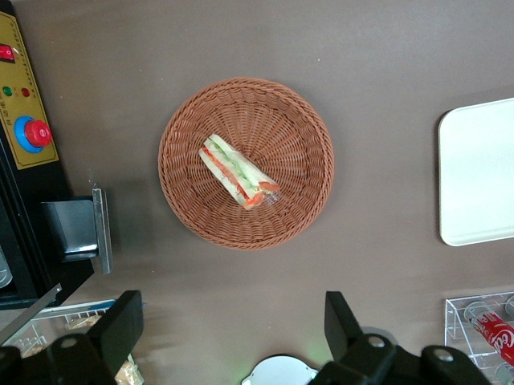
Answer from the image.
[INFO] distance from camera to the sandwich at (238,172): 47.7 cm
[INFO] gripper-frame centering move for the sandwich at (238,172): Left 1.8 cm and up 3.6 cm
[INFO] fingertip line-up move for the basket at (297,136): Right 8.1 cm and up 9.2 cm
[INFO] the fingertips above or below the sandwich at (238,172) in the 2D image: Below
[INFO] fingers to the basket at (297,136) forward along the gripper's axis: 39.9 cm
